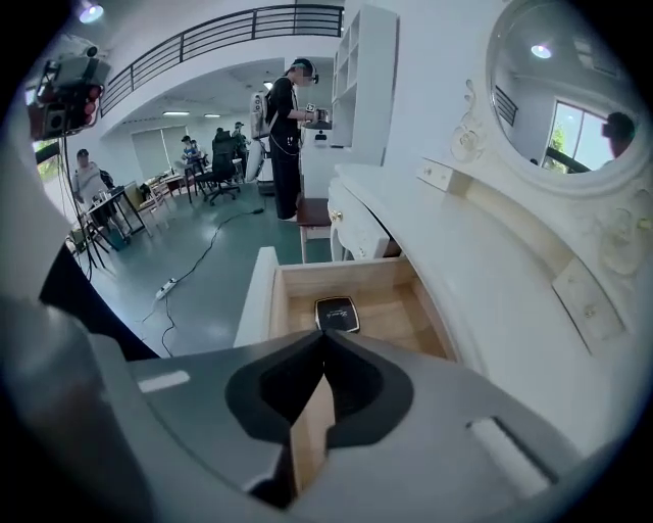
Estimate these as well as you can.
Depth of the spot at <304, 200> from the viewer? Measure in inches.
Close to 44.9 inches.

Identify whichever of the spot at <438, 280> and the spot at <401, 222> lies farther from the camera.
Probably the spot at <401, 222>.

What's the depth to the spot at <386, 323>? Measure in inches.
The camera is 10.2 inches from the spot at <386, 323>.

Depth of the spot at <410, 273> from the viewer? Measure in inches.
Depth: 10.9 inches.

Can you estimate how far the spot at <410, 273> is from the spot at <310, 204>? Measure in inches.
37.6 inches or so.

Along the viewing direction, how far away is the spot at <408, 191>? Measure in inches.
Around 15.4 inches.

